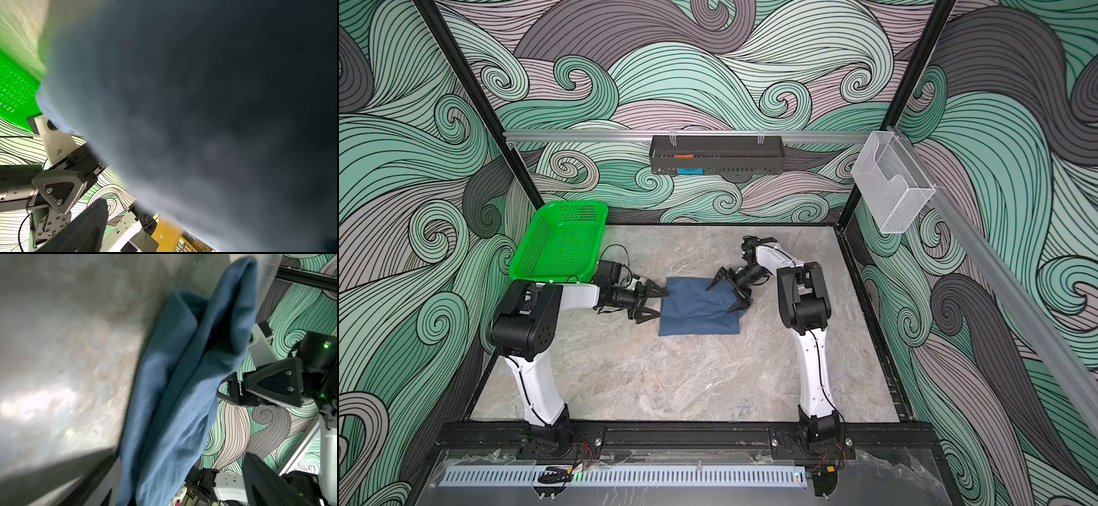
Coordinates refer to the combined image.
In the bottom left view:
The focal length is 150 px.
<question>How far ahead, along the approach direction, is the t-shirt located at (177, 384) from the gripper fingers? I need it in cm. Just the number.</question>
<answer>1.1</answer>
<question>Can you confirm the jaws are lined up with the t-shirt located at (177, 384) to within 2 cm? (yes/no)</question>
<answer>No</answer>
